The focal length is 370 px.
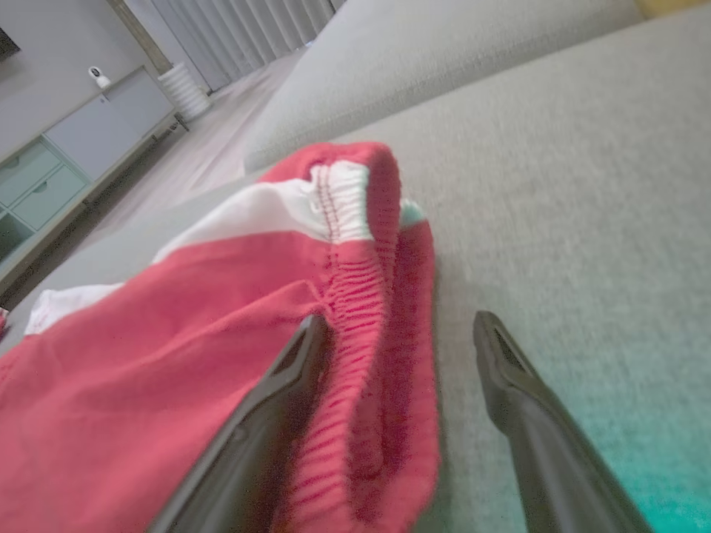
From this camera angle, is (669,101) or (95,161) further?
(95,161)

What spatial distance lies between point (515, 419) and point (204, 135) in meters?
2.898

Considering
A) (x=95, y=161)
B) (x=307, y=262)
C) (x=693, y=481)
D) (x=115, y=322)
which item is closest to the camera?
(x=693, y=481)

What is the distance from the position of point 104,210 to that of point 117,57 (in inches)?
52.93

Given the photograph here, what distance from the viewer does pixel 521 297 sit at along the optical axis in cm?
10.6

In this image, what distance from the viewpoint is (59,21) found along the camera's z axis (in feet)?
8.585

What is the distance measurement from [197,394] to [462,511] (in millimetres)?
90

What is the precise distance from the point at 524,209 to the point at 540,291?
4.0 cm

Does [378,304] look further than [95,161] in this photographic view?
No

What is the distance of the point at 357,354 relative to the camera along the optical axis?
0.095 m

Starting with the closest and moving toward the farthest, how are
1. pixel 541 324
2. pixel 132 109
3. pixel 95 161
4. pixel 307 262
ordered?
pixel 541 324 < pixel 307 262 < pixel 95 161 < pixel 132 109

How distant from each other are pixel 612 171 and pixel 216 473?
14.8 centimetres

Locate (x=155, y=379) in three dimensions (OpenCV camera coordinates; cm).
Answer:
(-6.5, 3.7, 12.4)

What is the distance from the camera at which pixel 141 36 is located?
9.974 ft

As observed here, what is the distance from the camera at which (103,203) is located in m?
2.516

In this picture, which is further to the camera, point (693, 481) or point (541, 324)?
point (541, 324)

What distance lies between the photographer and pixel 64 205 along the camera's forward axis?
2.082 m

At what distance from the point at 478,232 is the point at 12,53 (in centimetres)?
316.1

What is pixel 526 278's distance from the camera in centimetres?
11.0

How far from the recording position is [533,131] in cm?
16.6

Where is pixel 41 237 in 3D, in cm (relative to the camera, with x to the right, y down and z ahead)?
(-155.3, -13.8, 194.6)

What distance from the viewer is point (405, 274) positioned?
0.124 meters

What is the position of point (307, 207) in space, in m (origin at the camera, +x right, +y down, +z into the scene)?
(-0.014, -0.018, 0.116)
